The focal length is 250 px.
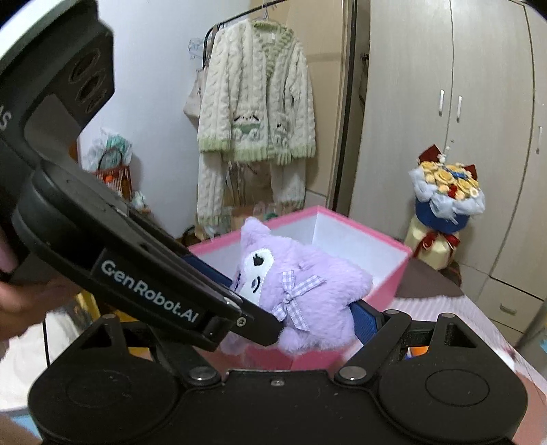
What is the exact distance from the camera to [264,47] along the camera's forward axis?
0.833 meters

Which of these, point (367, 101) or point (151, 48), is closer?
point (367, 101)

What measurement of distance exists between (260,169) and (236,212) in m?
0.314

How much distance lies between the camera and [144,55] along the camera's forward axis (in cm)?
94.0

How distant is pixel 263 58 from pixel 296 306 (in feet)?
3.482

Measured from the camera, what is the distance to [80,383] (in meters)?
0.041

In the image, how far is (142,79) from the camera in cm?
101.9

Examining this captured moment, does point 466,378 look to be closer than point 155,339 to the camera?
Yes

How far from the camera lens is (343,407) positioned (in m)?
0.045

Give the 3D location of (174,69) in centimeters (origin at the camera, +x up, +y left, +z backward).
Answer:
(96.3, 57.1, -109.8)

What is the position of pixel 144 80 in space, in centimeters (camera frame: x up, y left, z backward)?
(86.8, 71.3, -102.4)

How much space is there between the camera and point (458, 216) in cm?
61.5

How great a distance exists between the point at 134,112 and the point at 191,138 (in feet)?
1.344

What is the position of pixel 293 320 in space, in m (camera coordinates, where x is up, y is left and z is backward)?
(-0.041, -0.009, -0.131)

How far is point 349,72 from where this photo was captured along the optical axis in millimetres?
675

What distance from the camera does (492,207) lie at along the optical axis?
0.695 meters

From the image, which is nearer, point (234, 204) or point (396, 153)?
point (396, 153)

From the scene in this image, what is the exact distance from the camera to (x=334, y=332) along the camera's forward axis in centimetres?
12.6

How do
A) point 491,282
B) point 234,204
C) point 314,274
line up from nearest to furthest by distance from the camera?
1. point 314,274
2. point 491,282
3. point 234,204

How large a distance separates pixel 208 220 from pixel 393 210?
789 mm

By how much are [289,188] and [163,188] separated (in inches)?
30.18

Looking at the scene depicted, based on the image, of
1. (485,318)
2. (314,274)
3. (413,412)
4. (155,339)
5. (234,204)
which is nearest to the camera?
(413,412)

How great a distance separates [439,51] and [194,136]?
1.376 m
